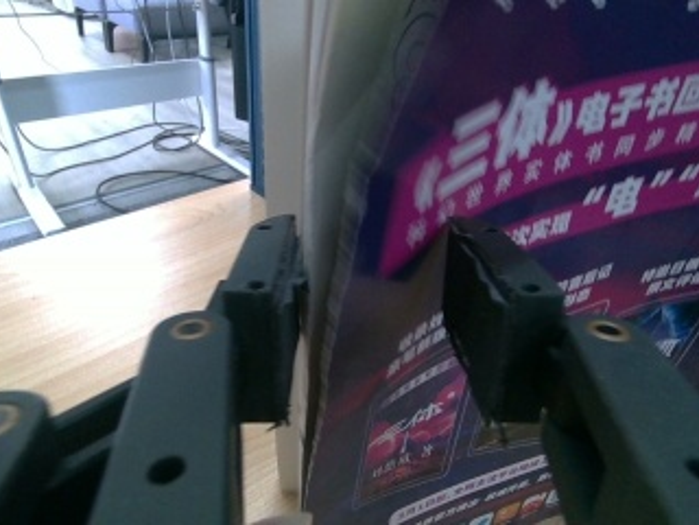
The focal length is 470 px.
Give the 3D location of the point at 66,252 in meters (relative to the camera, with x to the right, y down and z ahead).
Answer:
(-0.232, -0.008, 0.382)

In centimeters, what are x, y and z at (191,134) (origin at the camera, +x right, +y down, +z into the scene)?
(-69.0, -55.7, 204.0)

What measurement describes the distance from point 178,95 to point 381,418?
1.870 m

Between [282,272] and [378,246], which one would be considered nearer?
[282,272]

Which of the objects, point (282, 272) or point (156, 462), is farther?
point (282, 272)

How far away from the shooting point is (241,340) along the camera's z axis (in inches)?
3.17

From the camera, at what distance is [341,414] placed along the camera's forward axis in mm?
133

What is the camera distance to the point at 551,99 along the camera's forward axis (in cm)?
11.3

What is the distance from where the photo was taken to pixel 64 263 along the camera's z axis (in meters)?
0.369

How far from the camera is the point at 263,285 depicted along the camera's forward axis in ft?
0.269

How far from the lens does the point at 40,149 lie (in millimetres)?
1820

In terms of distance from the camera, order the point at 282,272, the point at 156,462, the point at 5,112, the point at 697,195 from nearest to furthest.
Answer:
the point at 156,462, the point at 282,272, the point at 697,195, the point at 5,112

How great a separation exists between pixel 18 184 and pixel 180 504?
1.906 metres

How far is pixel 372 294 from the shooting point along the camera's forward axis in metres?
0.116

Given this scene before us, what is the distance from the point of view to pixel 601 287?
15.2 centimetres

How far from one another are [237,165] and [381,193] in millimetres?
1832

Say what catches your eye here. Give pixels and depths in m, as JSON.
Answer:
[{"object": "bowed cover", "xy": [588, 141], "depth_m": 0.123}]

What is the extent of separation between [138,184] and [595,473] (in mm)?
1829
